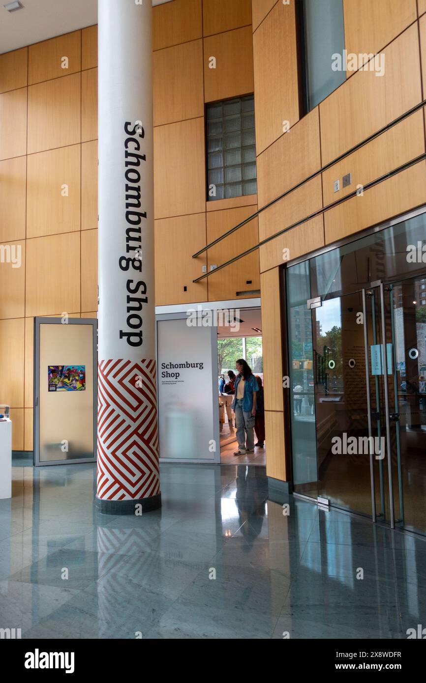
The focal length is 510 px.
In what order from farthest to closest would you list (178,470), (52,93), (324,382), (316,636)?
1. (52,93)
2. (178,470)
3. (324,382)
4. (316,636)

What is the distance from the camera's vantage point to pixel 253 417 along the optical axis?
30.9 ft

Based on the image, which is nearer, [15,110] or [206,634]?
[206,634]

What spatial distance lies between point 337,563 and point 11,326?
8.95 m

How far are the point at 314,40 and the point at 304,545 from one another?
5.45m

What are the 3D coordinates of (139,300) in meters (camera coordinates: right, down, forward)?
(-0.84, -0.46, 5.81)

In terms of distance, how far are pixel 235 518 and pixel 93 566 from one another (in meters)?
1.75

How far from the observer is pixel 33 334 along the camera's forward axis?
9.44 metres

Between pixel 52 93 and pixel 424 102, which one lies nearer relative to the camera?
pixel 424 102

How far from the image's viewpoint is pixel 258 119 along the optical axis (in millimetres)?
6824

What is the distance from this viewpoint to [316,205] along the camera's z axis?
18.4ft

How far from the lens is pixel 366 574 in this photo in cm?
367

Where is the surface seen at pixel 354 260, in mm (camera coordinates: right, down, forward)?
(1422, -816, 5082)

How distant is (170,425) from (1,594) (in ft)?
19.3

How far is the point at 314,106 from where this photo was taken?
19.0 ft

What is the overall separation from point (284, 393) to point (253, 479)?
1740mm

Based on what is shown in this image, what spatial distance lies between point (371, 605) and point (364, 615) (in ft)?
0.51

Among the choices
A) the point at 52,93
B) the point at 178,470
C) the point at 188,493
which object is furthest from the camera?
the point at 52,93

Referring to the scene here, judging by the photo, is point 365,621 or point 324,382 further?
point 324,382

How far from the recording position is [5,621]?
121 inches

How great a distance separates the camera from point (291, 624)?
293 centimetres

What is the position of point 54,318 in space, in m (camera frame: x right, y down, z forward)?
(-2.97, -0.44, 9.54)
